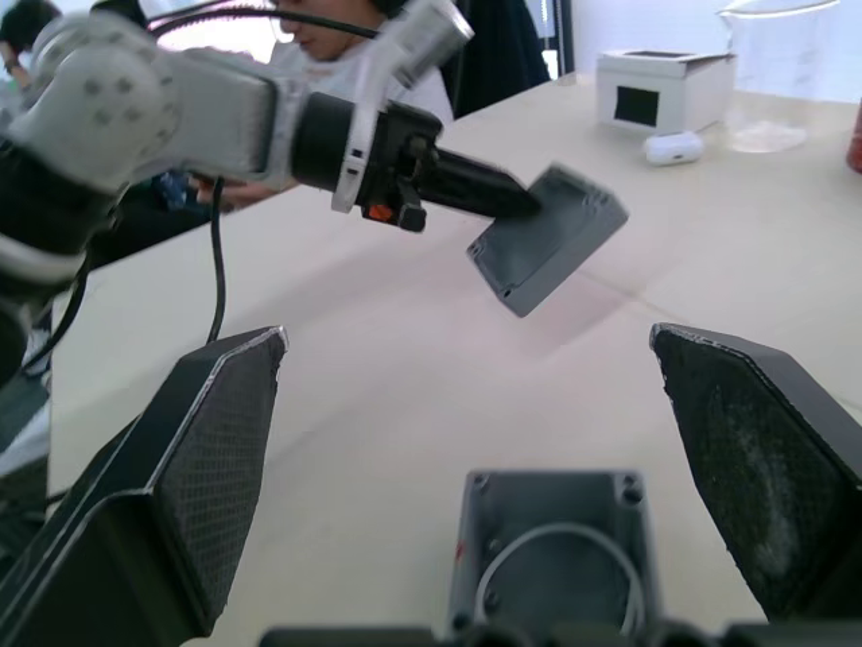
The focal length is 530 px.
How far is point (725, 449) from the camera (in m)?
0.08
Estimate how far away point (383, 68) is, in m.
0.26
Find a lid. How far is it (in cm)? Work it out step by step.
Pixel: (547, 237)
Edge pixels: (492, 289), (597, 184)
Size in pixels = √((597 - 492)² + (289 - 184)²) = 148 px
Real size ≈ 8.3 cm
Depth = focal length × real size / size in pixels = 530 × 8.3 / 148 = 29.7 cm
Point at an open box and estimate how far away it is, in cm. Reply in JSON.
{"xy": [556, 553], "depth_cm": 19.8}
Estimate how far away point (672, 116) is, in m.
0.55
